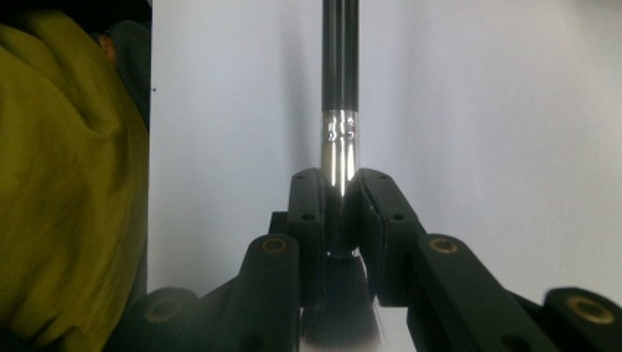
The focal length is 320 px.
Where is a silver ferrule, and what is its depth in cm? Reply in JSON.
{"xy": [341, 147], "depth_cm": 8.4}
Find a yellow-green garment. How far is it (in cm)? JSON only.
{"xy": [65, 184], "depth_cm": 23.2}
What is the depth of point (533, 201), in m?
0.16
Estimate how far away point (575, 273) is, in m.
0.15
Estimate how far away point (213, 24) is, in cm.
19.2
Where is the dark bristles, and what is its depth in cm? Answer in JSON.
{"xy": [339, 308], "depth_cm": 8.0}
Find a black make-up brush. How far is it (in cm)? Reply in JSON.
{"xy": [341, 59], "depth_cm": 8.3}
